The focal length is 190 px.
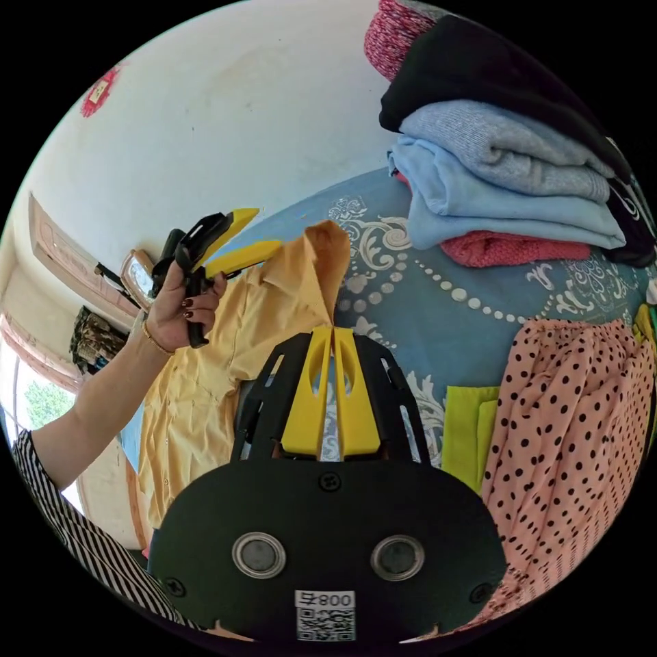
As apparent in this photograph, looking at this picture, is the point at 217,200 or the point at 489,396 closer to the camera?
the point at 489,396

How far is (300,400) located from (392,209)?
17.47 inches

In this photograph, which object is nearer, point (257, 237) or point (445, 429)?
point (445, 429)

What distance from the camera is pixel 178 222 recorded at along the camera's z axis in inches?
24.20

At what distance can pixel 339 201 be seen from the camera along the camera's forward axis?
0.47 meters

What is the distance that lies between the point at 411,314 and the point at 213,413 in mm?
413

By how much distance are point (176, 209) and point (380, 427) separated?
3.342ft

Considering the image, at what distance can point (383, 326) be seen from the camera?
26.8 centimetres

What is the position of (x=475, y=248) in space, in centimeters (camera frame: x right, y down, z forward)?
(19.4, -11.6, 19.9)

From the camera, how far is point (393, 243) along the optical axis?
31.9 centimetres

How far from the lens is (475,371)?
0.19 m

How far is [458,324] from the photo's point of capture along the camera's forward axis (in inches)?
8.56

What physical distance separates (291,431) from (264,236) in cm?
65.1

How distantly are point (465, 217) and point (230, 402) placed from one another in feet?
1.50

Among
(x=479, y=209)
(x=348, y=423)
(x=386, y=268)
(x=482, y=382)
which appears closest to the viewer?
(x=348, y=423)

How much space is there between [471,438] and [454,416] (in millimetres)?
31

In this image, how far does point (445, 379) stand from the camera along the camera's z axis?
0.20 meters

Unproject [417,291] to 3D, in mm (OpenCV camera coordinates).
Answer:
(129, -66, 263)

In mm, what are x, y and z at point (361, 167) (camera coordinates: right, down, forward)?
(102, -558, 490)

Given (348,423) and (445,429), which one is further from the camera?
(445,429)

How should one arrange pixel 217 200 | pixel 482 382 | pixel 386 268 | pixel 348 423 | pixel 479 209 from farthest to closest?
1. pixel 217 200
2. pixel 386 268
3. pixel 482 382
4. pixel 479 209
5. pixel 348 423

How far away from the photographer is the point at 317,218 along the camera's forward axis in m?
0.47

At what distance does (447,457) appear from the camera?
0.16m
